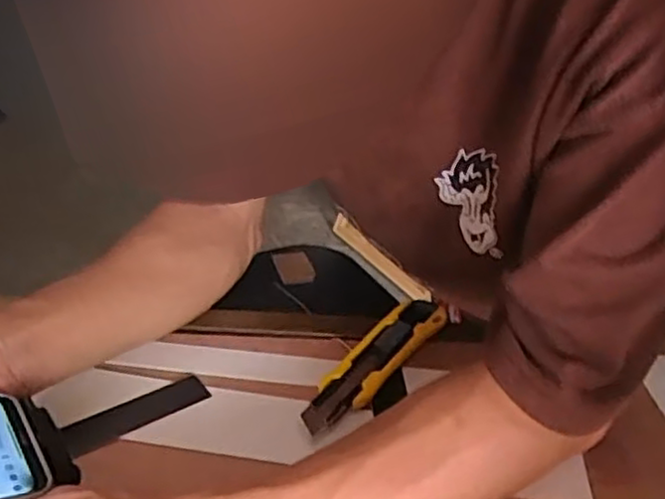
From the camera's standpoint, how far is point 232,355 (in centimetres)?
49.5

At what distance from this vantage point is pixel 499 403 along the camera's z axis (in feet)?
1.236

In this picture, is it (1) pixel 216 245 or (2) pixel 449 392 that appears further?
(1) pixel 216 245

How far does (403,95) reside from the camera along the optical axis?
16.64 inches

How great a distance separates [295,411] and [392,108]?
19.5 cm

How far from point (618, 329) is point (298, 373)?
21.3 cm

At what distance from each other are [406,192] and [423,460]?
196mm

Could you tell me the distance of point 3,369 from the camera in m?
0.378

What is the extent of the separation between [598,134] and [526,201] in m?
0.072

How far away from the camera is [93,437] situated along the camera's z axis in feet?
1.383

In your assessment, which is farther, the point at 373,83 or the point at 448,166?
the point at 448,166

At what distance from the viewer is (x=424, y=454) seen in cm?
36.3

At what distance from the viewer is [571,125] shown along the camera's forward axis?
0.351 m

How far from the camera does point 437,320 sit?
0.524 m

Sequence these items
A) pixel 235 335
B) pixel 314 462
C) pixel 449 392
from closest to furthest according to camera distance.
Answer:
1. pixel 314 462
2. pixel 449 392
3. pixel 235 335

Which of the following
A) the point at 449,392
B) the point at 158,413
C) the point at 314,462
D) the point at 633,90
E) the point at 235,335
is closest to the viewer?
the point at 633,90

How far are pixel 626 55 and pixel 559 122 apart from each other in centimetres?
5.1

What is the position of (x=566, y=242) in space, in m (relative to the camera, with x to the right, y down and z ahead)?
(0.118, -0.004, 0.361)

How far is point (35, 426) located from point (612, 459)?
1.090 feet

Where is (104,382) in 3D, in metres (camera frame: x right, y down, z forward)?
(-0.145, 0.085, 0.458)

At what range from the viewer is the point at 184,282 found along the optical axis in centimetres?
50.2

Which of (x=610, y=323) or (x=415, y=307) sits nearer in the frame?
(x=610, y=323)

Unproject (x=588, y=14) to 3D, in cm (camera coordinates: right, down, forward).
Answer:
(11.5, -10.6, 32.1)
